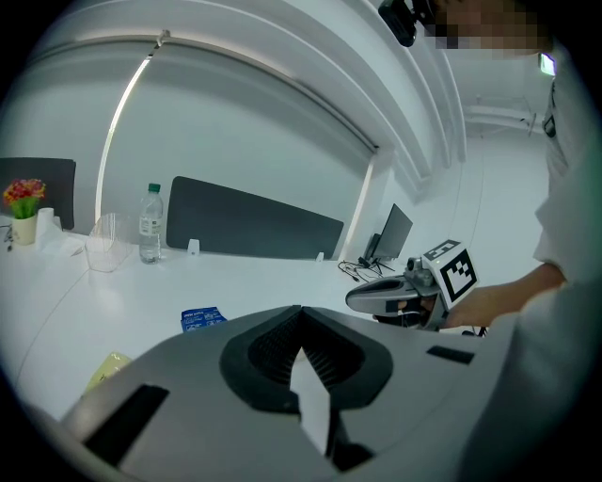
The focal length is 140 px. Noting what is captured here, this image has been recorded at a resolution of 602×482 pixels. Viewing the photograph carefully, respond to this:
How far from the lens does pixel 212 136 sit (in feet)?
1.773

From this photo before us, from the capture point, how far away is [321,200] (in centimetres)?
99.5

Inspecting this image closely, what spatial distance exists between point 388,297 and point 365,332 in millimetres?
143

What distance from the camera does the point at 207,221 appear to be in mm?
421

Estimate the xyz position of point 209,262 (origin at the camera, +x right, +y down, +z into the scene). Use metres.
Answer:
(-0.307, 0.080, 0.423)

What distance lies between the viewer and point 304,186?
89.1 cm

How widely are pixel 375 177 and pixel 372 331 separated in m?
1.373

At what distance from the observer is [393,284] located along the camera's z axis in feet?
0.697

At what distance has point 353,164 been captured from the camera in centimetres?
105.6

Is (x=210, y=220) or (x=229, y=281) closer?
(x=229, y=281)

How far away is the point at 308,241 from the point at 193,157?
2.295ft

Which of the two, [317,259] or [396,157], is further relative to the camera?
[396,157]

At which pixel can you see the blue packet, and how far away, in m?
(202, 319), 0.214 m

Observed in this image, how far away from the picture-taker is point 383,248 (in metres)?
0.883

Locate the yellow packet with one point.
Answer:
(108, 370)

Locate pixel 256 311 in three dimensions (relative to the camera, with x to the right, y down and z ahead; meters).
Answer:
(-0.105, 0.171, 0.303)

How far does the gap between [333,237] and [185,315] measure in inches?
28.36

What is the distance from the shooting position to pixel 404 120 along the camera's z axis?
2.761 feet

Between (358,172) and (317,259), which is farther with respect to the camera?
(358,172)
